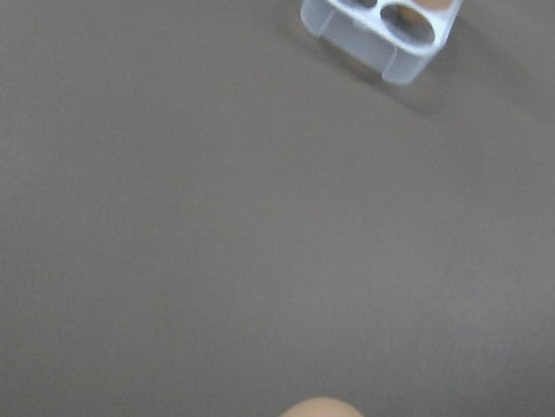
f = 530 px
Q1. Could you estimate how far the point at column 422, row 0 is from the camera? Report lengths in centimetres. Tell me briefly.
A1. About 37.5cm.

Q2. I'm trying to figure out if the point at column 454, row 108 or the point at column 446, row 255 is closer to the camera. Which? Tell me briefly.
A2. I'd say the point at column 446, row 255.

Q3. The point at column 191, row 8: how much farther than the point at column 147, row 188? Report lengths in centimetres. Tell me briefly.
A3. My estimate is 7.2cm.

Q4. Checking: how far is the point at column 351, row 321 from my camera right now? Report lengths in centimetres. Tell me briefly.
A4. Depth: 27.9cm.

